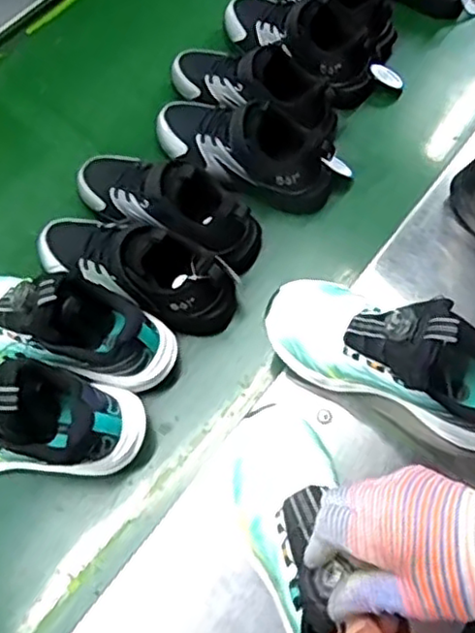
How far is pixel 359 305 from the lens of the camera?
607 millimetres

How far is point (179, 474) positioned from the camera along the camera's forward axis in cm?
63.1

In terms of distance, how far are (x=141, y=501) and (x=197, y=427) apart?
8.1cm

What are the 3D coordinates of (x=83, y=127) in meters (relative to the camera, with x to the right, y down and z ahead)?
(-0.190, -0.234, 0.787)

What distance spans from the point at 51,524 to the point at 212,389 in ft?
0.61

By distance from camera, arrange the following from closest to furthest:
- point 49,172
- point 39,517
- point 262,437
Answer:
1. point 262,437
2. point 39,517
3. point 49,172

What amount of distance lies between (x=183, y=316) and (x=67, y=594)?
0.26 metres

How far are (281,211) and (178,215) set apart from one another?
142 millimetres

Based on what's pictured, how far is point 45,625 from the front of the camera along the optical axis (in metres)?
0.60

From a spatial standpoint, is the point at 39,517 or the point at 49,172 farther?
the point at 49,172

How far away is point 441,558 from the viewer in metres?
0.42

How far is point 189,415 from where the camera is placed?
0.65 meters

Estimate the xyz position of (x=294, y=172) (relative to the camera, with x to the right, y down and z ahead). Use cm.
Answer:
(6.0, -15.3, 67.4)

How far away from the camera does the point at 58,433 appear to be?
24.37 inches

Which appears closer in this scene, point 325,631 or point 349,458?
point 325,631

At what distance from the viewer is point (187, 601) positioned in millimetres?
577

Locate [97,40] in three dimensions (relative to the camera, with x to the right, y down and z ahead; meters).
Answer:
(-0.187, -0.367, 0.830)

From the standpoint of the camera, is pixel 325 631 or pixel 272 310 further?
pixel 272 310

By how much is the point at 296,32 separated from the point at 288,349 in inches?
14.77

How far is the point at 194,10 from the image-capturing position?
0.84m

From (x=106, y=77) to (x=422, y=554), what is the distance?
659 millimetres

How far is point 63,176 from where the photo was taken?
30.03 inches

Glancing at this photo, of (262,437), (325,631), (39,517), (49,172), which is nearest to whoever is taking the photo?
(325,631)
